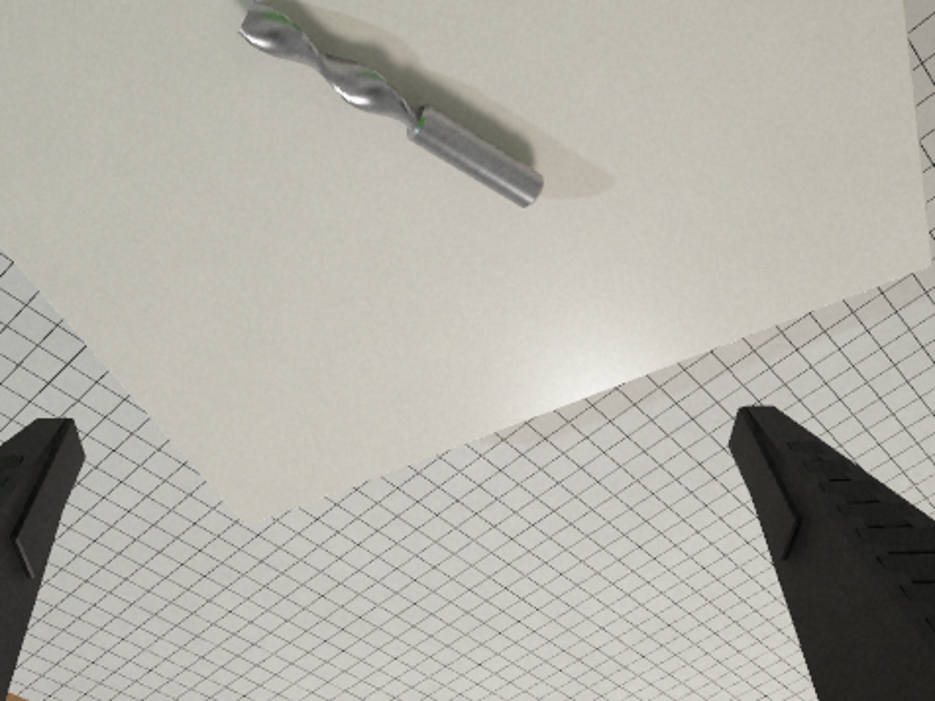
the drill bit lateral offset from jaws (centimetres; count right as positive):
-0.4
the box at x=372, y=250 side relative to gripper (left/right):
left
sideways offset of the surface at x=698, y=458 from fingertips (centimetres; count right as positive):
12.7
